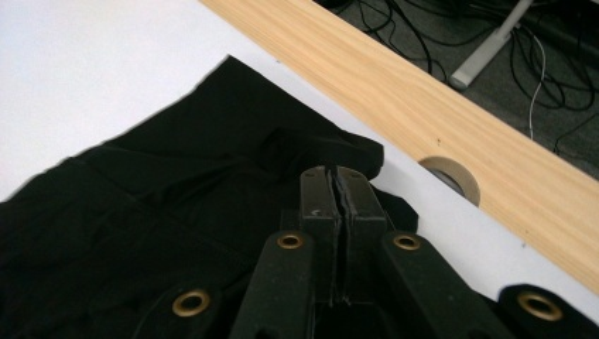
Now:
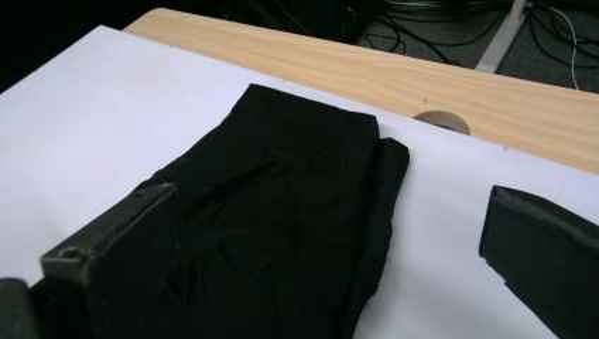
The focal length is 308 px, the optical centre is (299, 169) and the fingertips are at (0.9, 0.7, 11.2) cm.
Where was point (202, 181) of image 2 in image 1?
[126, 186]
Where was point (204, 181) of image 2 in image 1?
[128, 186]
